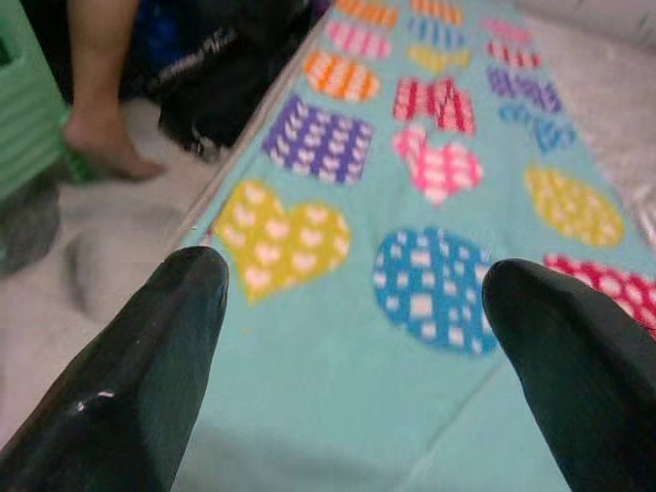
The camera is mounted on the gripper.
(1) How far is the yellow heart at 282,241 from where the picture was taken? [inches]
Solution: 14.1
(2) How far is the spot at 88,314 from where the picture was taken? [inches]
Solution: 29.0
(3) How far is the spot at 10,244 from where the picture was taken? [inches]
Solution: 30.8
